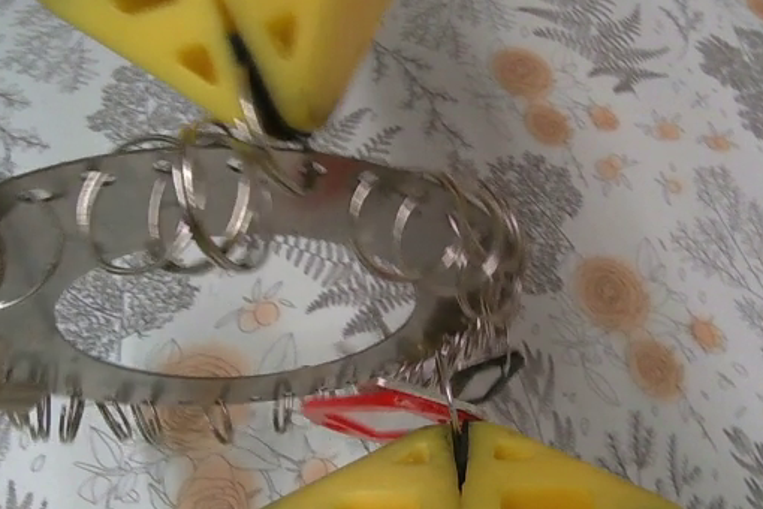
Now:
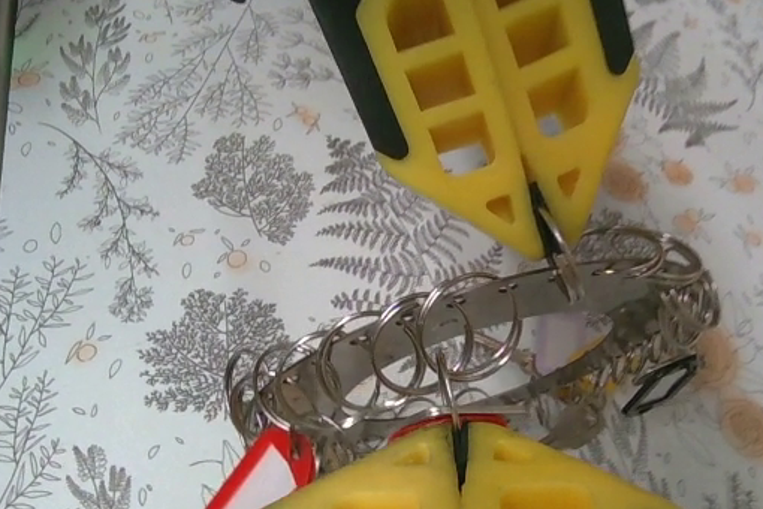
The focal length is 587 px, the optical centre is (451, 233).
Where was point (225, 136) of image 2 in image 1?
[125, 66]
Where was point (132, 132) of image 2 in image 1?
[19, 57]
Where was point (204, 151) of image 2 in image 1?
[101, 81]
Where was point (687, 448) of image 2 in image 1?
[593, 388]
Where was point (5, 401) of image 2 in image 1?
out of view
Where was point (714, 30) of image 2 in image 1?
out of view
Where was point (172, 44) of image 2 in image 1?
out of view
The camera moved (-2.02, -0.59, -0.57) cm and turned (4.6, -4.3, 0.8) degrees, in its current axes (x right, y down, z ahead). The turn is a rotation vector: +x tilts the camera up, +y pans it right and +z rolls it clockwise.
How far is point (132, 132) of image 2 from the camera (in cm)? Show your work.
Same point in image 1: (19, 57)
Lens distortion: too large to triangulate
Depth ≈ 30.7 cm
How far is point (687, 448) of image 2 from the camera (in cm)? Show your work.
Same point in image 1: (593, 388)
Lens distortion: small
With the camera's turn undone = (593, 388) rotated by (-4.6, 4.3, -0.8) degrees = (647, 441)
Disparity in x = 647 - 687 = -40 px
Pixels from centre = 647 - 451 = 196 px
Depth = (focal length * move right - pixels from centre * move ahead) / disparity = (587 * (-2.02) - 196 * (-0.57)) / (-40) = (-1185.74 - (-111.72)) / (-40) = -1074.02 / (-40) = 26.9 cm
